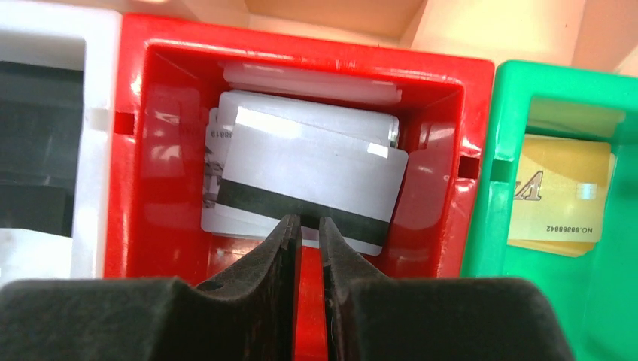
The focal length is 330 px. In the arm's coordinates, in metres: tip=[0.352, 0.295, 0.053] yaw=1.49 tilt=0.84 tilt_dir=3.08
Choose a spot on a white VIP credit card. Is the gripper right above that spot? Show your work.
White VIP credit card: at (302, 169)
Where the gripper would land: (310, 219)
Error right in the picture ~ -0.004 m
Error up in the picture ~ 0.025 m
Picture right, in the arm's axes = (cos(yaw), sin(yaw)) = (cos(1.49), sin(1.49)) = (0.081, 0.997)
Picture up, in the arm's axes = (-sin(yaw), cos(yaw)) = (-0.997, 0.081)
Move = error right * picture right + error up * picture up = -0.004 * (0.081, 0.997) + 0.025 * (-0.997, 0.081) = (-0.025, -0.002) m
Target = tip + move = (0.352, 0.295) + (-0.025, -0.002) = (0.327, 0.293) m
Distance to move = sqrt((-0.025)**2 + (-0.002)**2) = 0.025 m
Lined up (within 0.02 m)? 0.025 >= 0.02, so no
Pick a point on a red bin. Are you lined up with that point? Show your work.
Red bin: at (176, 52)
Where the gripper would land: (310, 219)
Error right in the picture ~ -0.039 m
Error up in the picture ~ 0.063 m
Picture right, in the arm's axes = (cos(yaw), sin(yaw)) = (cos(1.49), sin(1.49)) = (0.081, 0.997)
Picture up, in the arm's axes = (-sin(yaw), cos(yaw)) = (-0.997, 0.081)
Move = error right * picture right + error up * picture up = -0.039 * (0.081, 0.997) + 0.063 * (-0.997, 0.081) = (-0.066, -0.034) m
Target = tip + move = (0.352, 0.295) + (-0.066, -0.034) = (0.286, 0.261) m
Distance to move = sqrt((-0.066)**2 + (-0.034)**2) = 0.074 m
Lined up (within 0.02 m)? 0.074 >= 0.02, so no
